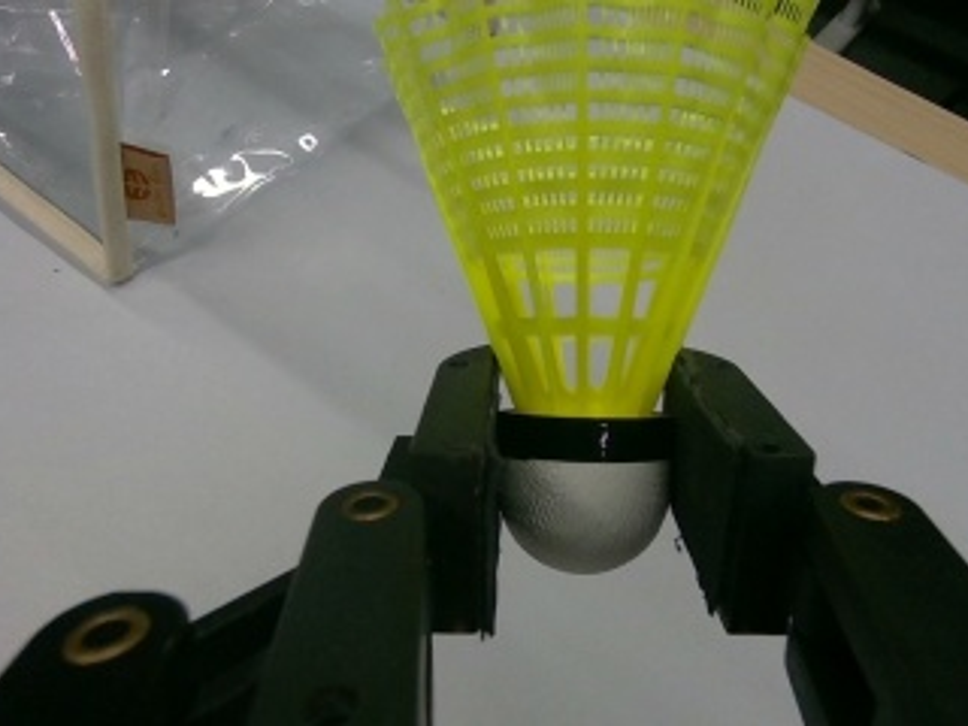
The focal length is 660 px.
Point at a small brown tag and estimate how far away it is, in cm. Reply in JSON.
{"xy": [149, 186], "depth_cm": 25.3}
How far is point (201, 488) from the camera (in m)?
0.23
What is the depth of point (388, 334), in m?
0.27
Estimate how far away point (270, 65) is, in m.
0.35
